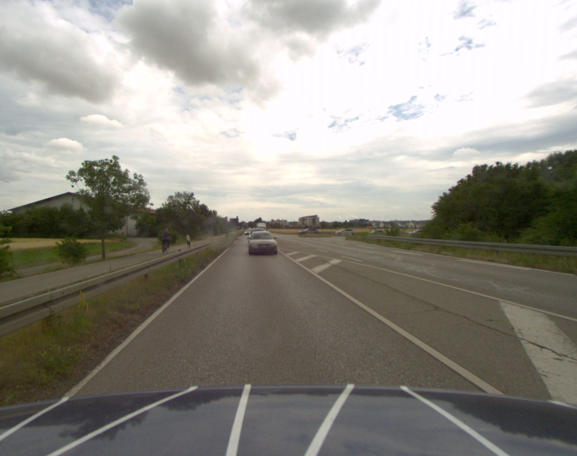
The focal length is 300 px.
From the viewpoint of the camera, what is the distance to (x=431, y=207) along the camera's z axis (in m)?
29.1

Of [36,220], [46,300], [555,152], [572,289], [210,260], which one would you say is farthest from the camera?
[36,220]

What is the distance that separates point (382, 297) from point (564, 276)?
6.58 m

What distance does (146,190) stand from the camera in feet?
66.6

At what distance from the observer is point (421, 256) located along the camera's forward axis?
1692 centimetres

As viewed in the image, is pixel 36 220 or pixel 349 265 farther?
pixel 36 220

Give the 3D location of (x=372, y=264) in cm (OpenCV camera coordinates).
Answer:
(347, 157, 1364)

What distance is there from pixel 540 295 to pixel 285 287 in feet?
19.0

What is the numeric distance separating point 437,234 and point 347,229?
156 feet

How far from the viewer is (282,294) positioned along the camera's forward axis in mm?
7705

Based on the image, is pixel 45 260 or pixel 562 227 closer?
pixel 562 227

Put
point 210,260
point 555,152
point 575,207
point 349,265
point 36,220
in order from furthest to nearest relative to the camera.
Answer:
point 36,220 > point 555,152 > point 575,207 > point 210,260 > point 349,265

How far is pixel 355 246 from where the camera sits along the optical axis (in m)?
26.1

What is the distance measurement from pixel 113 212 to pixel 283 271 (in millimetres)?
12413

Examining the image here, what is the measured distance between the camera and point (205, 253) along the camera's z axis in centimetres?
1677

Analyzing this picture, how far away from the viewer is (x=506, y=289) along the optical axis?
836cm

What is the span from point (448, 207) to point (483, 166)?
56.8ft

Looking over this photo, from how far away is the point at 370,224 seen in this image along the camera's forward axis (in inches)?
2142

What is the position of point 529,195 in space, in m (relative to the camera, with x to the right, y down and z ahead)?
(19.26, -2.59, 27.85)

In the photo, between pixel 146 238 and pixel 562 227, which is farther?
pixel 146 238

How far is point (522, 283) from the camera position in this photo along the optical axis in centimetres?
920

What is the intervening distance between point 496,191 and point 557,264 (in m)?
20.0

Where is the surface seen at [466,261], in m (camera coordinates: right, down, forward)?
(7.58, 1.47, 14.46)
